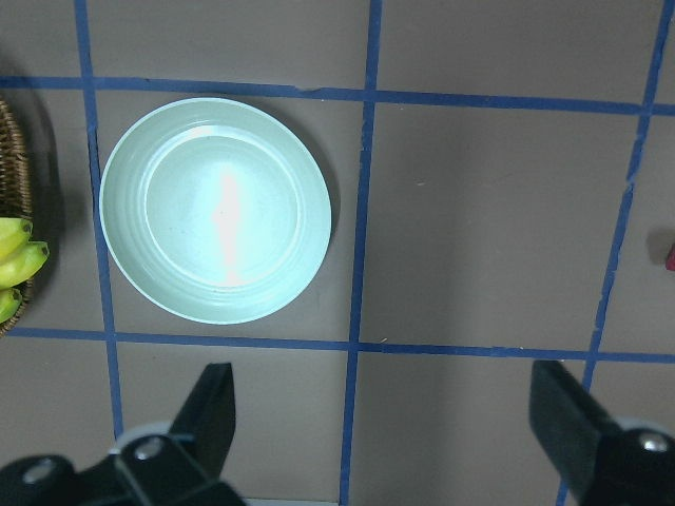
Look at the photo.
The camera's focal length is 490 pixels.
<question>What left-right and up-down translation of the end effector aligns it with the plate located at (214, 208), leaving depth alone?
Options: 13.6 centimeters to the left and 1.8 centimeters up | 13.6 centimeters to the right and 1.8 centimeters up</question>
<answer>13.6 centimeters to the left and 1.8 centimeters up</answer>
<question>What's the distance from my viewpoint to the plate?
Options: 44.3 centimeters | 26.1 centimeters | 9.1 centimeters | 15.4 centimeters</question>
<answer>44.3 centimeters</answer>
